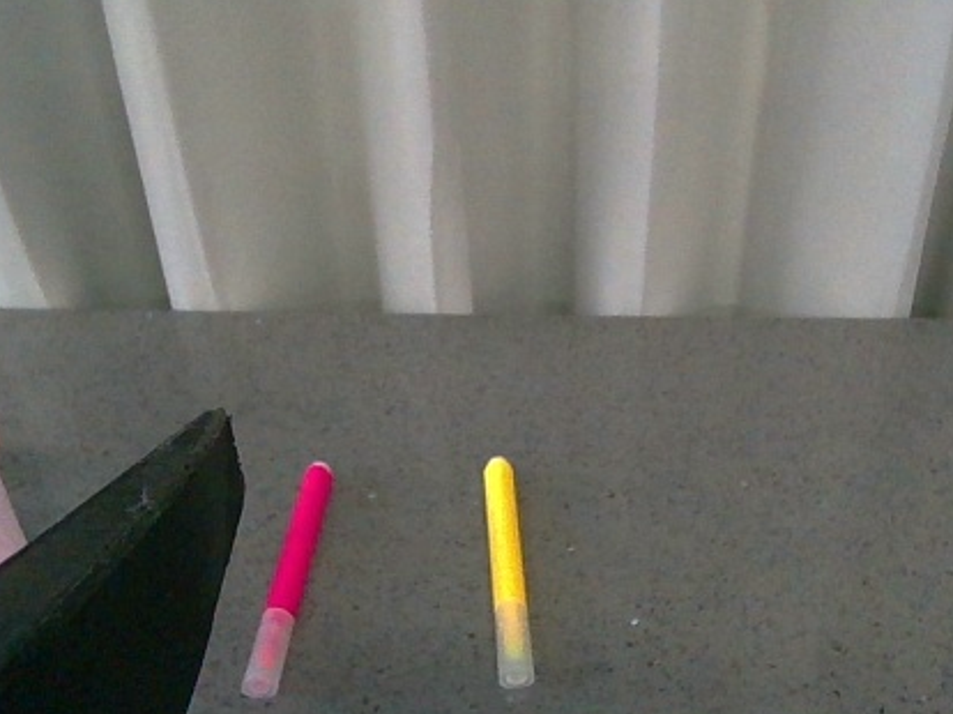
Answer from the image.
From the hand camera's perspective, the pink pen near column 286, row 593 is offset from the gripper centerline by twenty-nine centimetres down.
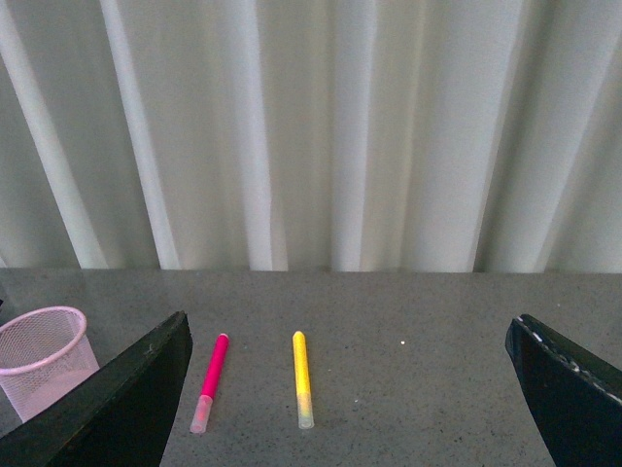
From the hand camera's perspective, the pink pen near column 210, row 383 is offset from the gripper centerline by twenty-nine centimetres down.
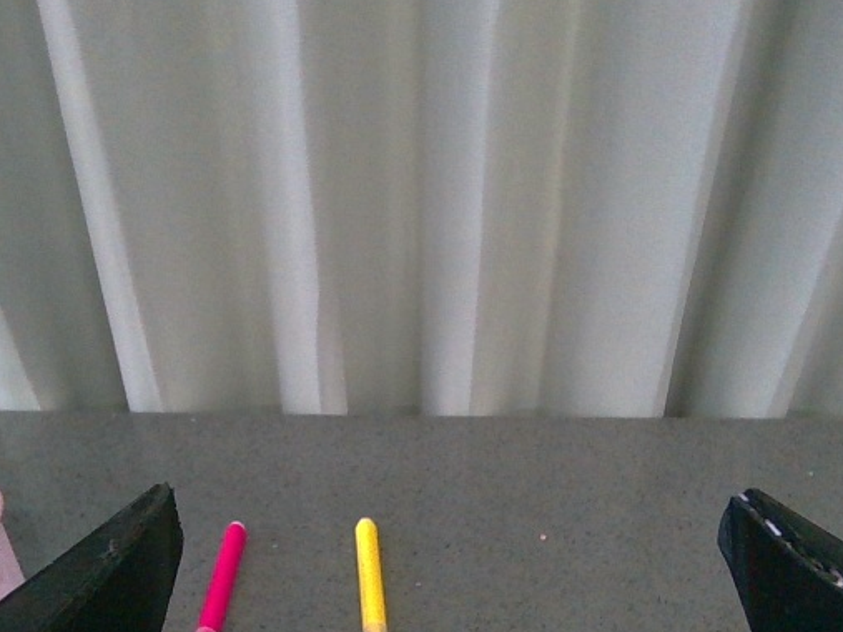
From the hand camera's perspective, the pink pen near column 213, row 612 is offset from the gripper centerline by twenty-nine centimetres down.
